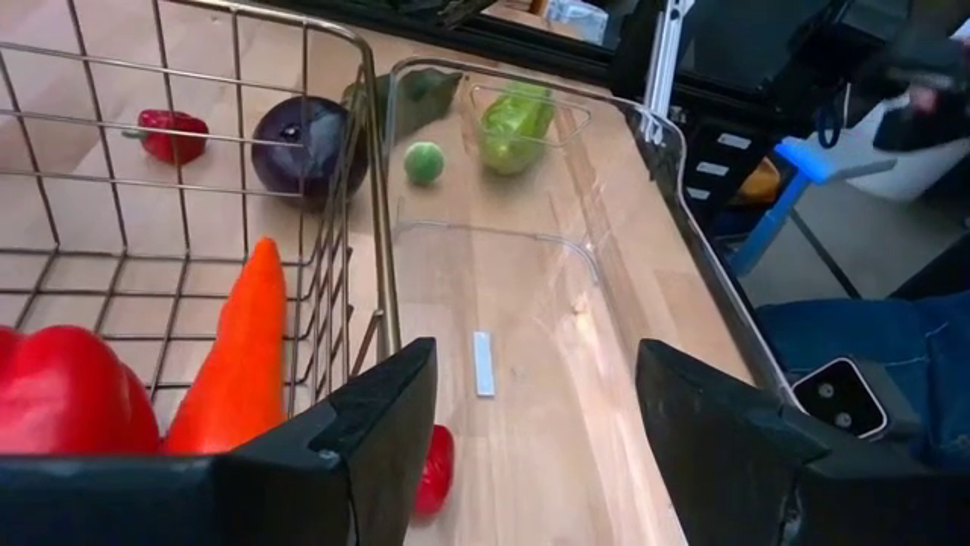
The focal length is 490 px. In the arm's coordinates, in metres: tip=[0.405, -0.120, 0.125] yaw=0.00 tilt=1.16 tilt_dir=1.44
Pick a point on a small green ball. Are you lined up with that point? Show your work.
Small green ball: pixel (422, 156)
Spot straight below the gripper: below the picture
Offset right in the picture ≈ -0.029 m
Offset up in the picture ≈ 0.243 m
Picture right, in the arm's axes = (cos(yaw), sin(yaw)) = (cos(0.00), sin(0.00)) = (1.000, 0.000)
Picture up, in the arm's axes = (-sin(yaw), cos(yaw)) = (0.000, 1.000)
Move = offset right × picture right + offset up × picture up = -0.029 × (1.000, 0.000) + 0.243 × (0.000, 1.000) = (-0.029, 0.243) m
Goal = tip + move = (0.405, -0.120) + (-0.029, 0.243) = (0.376, 0.123) m
Length of the move = √((-0.029)² + 0.243²) = 0.245 m
Lined up (within 0.02 m)? 0.245 ≥ 0.02, so no
